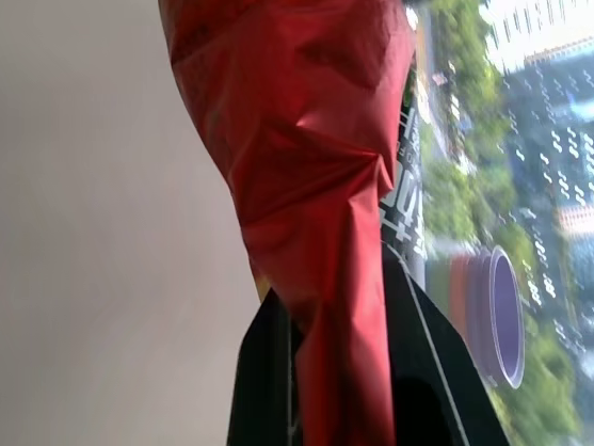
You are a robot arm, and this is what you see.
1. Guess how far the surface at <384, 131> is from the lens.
Approximately 2.6 inches.
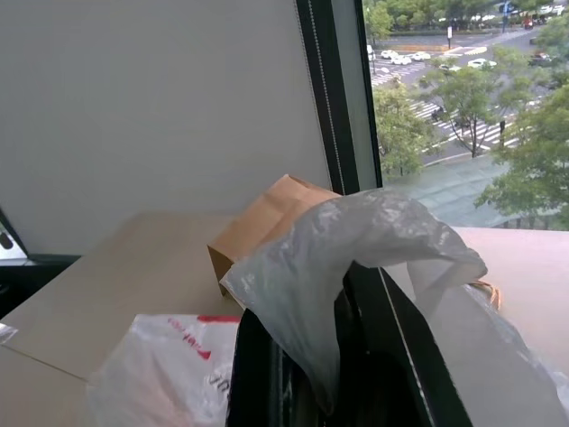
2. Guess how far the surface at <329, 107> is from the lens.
Approximately 27.1 inches.
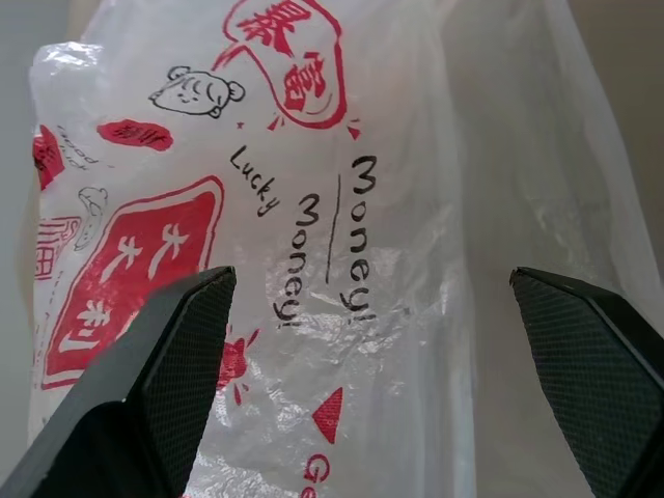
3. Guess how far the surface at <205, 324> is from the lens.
Approximately 3.2 inches.
